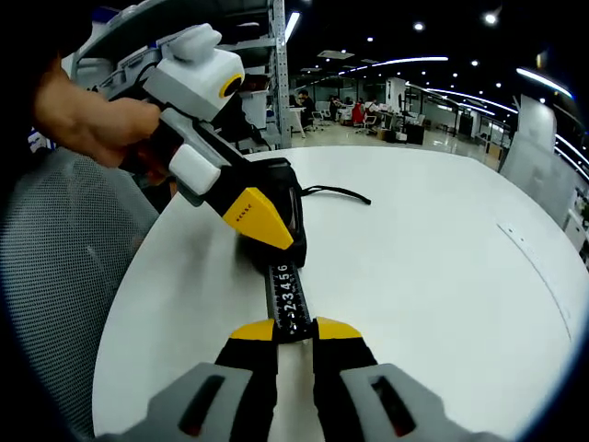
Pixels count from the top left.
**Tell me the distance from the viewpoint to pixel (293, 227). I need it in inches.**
I'd estimate 6.1in.

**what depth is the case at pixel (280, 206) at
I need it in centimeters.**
Maybe 14.8cm.

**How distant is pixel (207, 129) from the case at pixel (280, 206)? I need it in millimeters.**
Estimated: 97mm.

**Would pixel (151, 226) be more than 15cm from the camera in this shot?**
yes

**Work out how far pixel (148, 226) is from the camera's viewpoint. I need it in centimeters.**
25.1cm from the camera.

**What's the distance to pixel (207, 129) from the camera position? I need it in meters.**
Its depth is about 0.143m.

